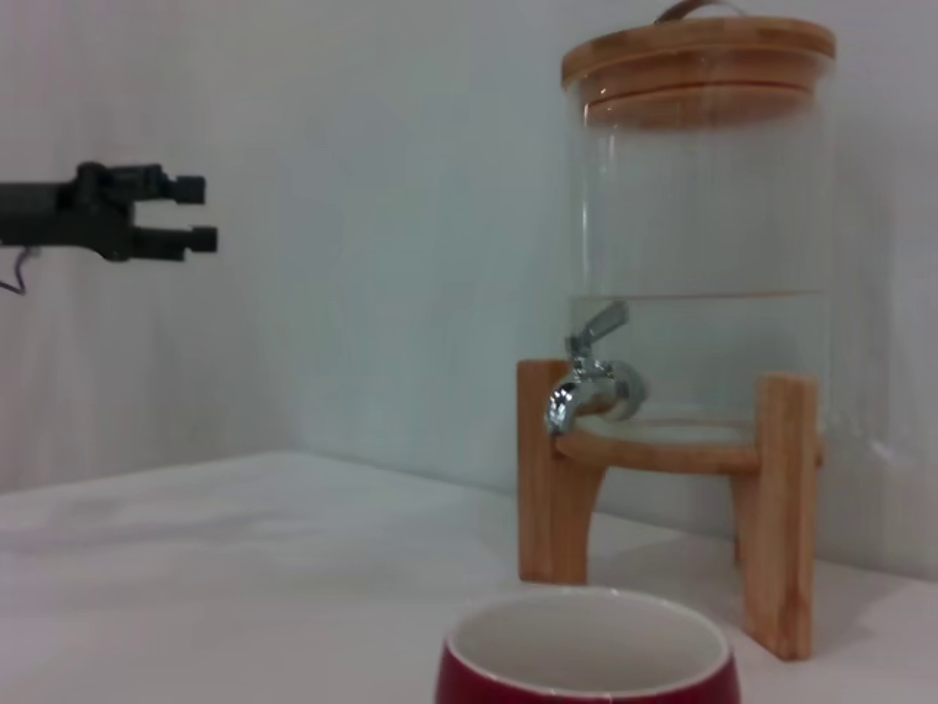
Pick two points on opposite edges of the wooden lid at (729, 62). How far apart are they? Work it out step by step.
Actual size ~ 14.7 cm
Endpoints: (561, 71), (833, 58)
Apparent size = sqrt((833 - 561)**2 + (71 - 58)**2) = 272 px
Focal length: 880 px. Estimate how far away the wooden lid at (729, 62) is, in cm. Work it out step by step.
Distance = focal length * actual size / apparent size = 880 * 14.7 / 272 = 47.6 cm
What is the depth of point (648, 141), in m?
0.479
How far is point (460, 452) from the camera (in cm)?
87.9
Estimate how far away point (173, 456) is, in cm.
129.4
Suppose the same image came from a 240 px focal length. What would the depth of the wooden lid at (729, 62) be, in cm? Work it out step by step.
Distance = focal length * actual size / apparent size = 240 * 14.7 / 272 = 13.0 cm
